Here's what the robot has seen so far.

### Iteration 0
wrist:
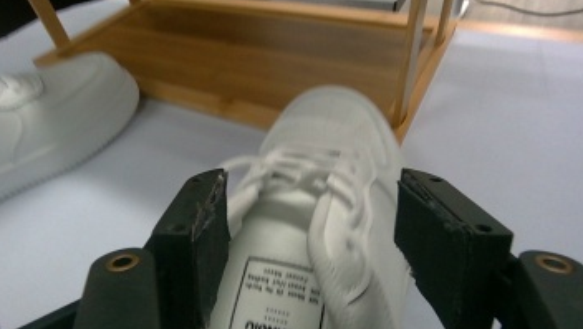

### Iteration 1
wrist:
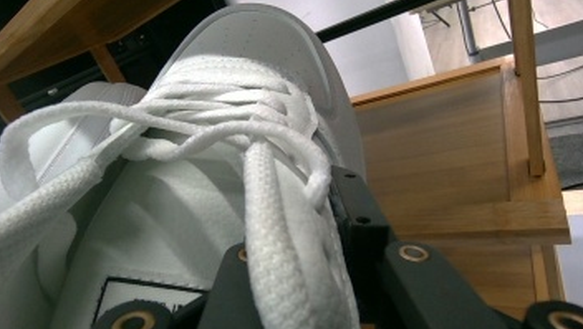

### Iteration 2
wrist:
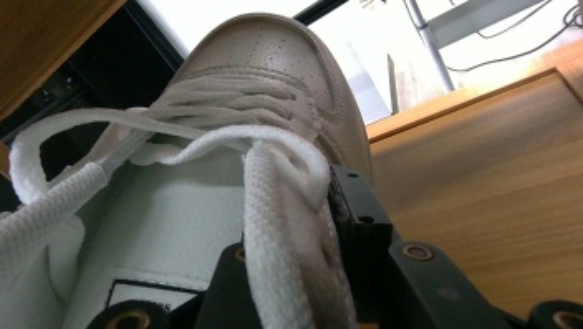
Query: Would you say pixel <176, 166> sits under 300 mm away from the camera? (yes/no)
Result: Yes
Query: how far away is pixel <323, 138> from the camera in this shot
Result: 152 mm
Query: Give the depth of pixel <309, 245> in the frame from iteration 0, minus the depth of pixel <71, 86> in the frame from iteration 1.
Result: -1096 mm
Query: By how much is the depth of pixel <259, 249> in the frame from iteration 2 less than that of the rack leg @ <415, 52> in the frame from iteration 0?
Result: 187 mm
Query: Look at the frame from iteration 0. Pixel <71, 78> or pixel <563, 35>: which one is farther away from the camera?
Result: Pixel <563, 35>
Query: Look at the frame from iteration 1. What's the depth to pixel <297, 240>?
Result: 73 mm
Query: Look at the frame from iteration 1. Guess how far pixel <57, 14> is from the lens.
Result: 218 mm
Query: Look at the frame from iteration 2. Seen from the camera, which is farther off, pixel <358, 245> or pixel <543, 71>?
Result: Pixel <543, 71>
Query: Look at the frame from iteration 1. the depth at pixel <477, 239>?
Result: 167 mm
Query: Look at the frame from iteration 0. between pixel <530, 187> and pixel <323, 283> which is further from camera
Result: Pixel <530, 187>
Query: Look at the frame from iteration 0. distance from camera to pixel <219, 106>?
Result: 340 mm
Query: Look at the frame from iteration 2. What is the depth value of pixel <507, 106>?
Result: 214 mm
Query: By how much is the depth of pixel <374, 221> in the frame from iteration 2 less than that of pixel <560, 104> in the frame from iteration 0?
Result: 225 mm
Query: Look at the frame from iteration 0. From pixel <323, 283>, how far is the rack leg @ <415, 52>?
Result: 189 mm
